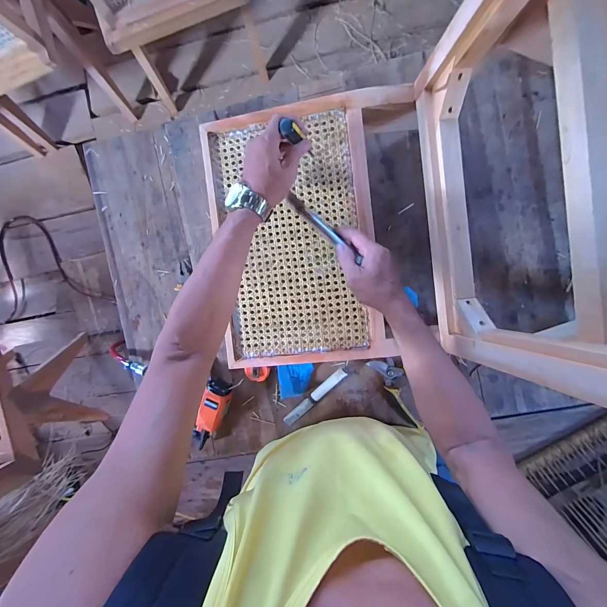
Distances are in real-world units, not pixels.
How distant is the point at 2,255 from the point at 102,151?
4.482ft

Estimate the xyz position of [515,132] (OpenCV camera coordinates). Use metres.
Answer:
(0.441, -0.356, 0.614)

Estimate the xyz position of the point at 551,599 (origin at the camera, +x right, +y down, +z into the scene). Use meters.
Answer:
(0.160, 0.192, 0.191)

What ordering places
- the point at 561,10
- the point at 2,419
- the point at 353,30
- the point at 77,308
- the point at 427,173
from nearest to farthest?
the point at 561,10
the point at 427,173
the point at 2,419
the point at 353,30
the point at 77,308

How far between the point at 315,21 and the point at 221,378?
1570 mm

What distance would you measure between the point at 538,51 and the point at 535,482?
1.788m

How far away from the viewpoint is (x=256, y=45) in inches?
48.90

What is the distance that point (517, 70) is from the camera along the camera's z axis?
0.599m

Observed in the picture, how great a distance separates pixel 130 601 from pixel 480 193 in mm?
789

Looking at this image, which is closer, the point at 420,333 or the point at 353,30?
the point at 420,333

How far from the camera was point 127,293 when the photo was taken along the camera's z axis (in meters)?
0.726

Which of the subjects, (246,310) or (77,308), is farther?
(77,308)

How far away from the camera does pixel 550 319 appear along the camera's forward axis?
63.9cm

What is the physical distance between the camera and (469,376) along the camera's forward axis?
2.202 ft

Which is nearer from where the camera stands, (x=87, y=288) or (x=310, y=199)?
(x=310, y=199)

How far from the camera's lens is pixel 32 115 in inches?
58.27

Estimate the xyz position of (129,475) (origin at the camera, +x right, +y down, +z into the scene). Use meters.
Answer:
(-0.138, 0.137, 0.235)

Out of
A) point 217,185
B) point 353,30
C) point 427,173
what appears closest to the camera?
point 427,173

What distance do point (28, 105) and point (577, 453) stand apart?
10.421ft

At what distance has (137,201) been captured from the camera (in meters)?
0.709

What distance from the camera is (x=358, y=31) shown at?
1289 mm

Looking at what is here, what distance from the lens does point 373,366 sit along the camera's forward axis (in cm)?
66.5

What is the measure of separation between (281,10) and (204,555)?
6.031 feet
